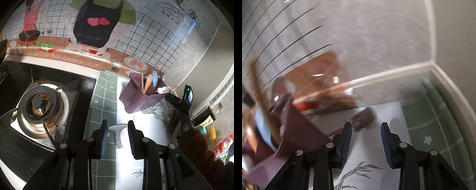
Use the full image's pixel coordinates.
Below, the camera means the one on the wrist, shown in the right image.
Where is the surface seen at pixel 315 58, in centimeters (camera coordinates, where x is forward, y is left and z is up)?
(14.8, 6.9, 5.7)

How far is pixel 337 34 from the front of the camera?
12.5cm

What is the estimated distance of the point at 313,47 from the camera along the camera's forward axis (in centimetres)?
13.6

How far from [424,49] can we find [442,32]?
5.2 cm

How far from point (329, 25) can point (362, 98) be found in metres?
0.13

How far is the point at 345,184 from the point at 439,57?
8.75 inches

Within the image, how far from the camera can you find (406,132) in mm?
135

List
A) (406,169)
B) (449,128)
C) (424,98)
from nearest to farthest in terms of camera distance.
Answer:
1. (406,169)
2. (449,128)
3. (424,98)

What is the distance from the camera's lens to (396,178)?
94mm

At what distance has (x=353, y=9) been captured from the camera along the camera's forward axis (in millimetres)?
101

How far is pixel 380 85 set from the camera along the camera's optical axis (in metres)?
0.17

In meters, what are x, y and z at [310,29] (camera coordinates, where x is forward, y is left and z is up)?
(0.116, 0.069, 0.093)

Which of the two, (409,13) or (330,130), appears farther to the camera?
(330,130)

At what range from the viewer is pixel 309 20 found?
10.7cm

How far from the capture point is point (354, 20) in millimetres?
112

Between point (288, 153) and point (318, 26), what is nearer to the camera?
point (288, 153)

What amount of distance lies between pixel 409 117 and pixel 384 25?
139mm

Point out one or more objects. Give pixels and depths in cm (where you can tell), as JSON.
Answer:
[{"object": "holder", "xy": [297, 134]}, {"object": "brown-ended utensil", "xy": [364, 118], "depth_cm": 17.8}]
